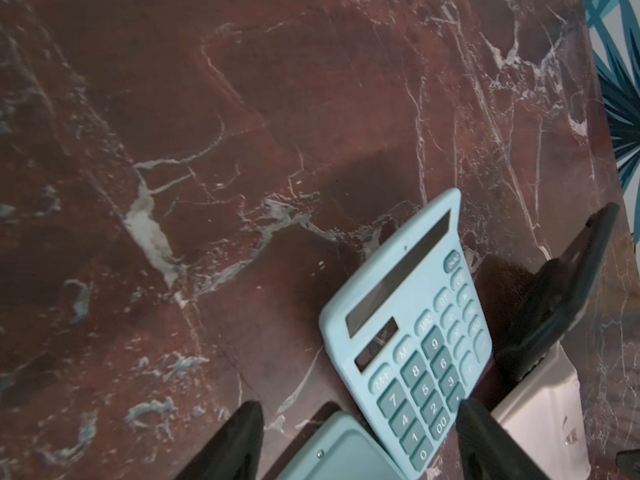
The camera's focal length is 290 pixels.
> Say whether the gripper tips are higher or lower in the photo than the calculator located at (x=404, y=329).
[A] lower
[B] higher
[A] lower
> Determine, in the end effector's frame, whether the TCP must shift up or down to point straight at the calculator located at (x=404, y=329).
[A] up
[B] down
[B] down
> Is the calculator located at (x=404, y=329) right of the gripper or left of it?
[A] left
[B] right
[B] right
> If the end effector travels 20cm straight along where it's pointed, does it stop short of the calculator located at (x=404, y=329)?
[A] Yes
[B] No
[B] No
